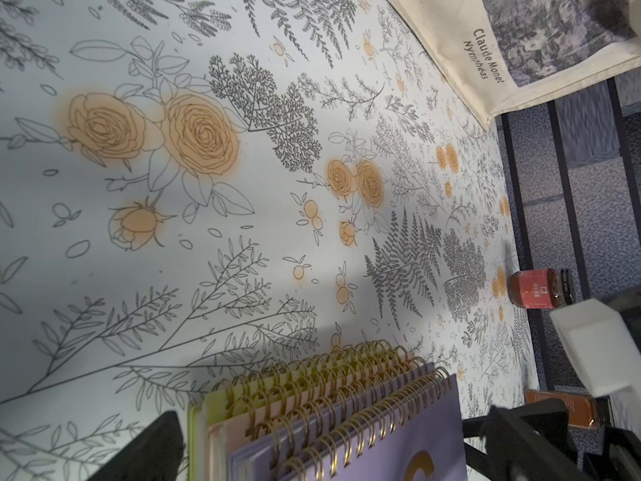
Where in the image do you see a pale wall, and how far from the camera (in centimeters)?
not found

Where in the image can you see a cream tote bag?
x=556, y=32

